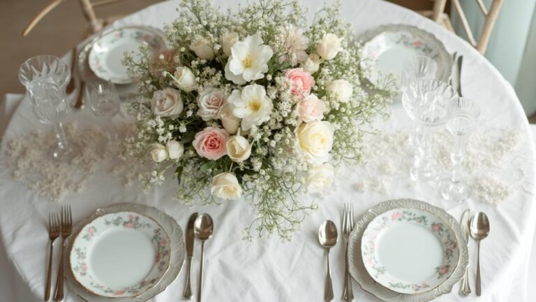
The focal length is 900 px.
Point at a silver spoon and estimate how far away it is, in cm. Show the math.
Pixel: (479, 236)
Edges: (478, 296), (480, 212)
Span in pixels = √((480 − 478)² + (296 − 212)²) = 84 px
Actual span ≈ 17.2 cm
Distance from the camera = focal length × actual span ÷ span in pixels = 900 × 17.2 ÷ 84 = 184.3 cm
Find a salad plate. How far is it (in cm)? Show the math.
Pixel: (120, 254)
Edges: (70, 266), (169, 244)
Span in pixels = √((169 − 70)² + (266 − 244)²) = 101 px
Actual span ≈ 20.9 cm
Distance from the camera = focal length × actual span ÷ span in pixels = 900 × 20.9 ÷ 101 = 186.2 cm
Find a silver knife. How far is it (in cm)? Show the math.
Pixel: (466, 234)
Edges: (465, 295), (466, 210)
Span in pixels = √((466 − 465)² + (295 − 210)²) = 85 px
Actual span ≈ 17.5 cm
Distance from the camera = focal length × actual span ÷ span in pixels = 900 × 17.5 ÷ 85 = 185.3 cm
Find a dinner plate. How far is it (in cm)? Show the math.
Pixel: (409, 250)
Edges: (361, 242), (457, 259)
Span in pixels = √((457 − 361)² + (259 − 242)²) = 97 px
Actual span ≈ 19.9 cm
Distance from the camera = focal length × actual span ÷ span in pixels = 900 × 19.9 ÷ 97 = 184.6 cm
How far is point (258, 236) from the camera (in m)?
1.877
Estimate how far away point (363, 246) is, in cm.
182.8
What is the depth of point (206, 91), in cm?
172.3
